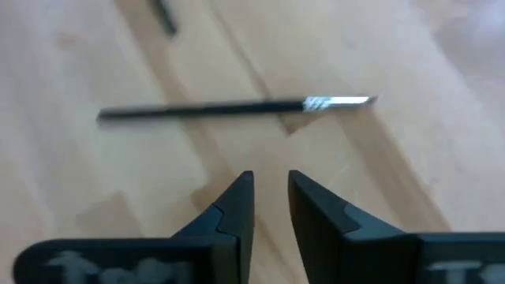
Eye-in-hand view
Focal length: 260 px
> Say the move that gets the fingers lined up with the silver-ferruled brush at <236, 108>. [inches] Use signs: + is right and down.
[-0.7, -1.0]
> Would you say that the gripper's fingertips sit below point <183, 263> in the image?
no
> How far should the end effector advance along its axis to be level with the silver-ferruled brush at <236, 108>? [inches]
1.3
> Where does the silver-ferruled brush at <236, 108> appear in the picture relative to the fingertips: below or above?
above
